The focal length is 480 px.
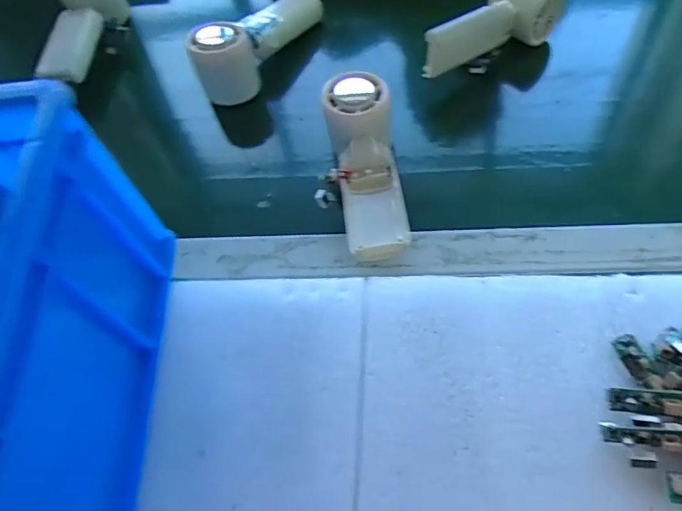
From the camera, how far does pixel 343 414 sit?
0.27m

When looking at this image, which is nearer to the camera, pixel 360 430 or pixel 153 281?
pixel 360 430

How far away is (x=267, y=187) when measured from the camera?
0.42 meters

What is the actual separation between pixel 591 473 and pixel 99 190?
300 mm

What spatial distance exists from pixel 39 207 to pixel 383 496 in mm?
208

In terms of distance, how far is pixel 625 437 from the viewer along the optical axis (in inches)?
8.82

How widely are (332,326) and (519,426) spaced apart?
0.407 feet

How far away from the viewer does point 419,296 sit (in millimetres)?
292

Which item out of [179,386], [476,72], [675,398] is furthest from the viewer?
[476,72]

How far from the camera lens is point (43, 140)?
236 millimetres

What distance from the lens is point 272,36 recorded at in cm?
49.3

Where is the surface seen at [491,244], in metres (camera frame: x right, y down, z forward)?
(0.115, -0.008, 0.352)

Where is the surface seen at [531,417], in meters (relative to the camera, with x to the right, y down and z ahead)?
(0.106, 0.089, 0.249)

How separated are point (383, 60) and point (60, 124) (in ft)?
2.83

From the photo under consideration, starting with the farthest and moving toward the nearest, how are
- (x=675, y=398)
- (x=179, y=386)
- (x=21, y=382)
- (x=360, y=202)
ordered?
(x=360, y=202)
(x=179, y=386)
(x=675, y=398)
(x=21, y=382)

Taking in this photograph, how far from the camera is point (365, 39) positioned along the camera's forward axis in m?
0.98

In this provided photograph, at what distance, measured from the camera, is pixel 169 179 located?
0.74m

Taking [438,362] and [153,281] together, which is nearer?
[438,362]

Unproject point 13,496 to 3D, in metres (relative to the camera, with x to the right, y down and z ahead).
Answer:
(-0.118, 0.089, 0.187)

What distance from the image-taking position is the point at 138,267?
30.3 centimetres

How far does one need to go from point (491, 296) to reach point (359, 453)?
4.80 inches

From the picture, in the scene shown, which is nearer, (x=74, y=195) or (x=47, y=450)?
(x=47, y=450)

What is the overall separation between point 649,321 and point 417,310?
14.0 centimetres
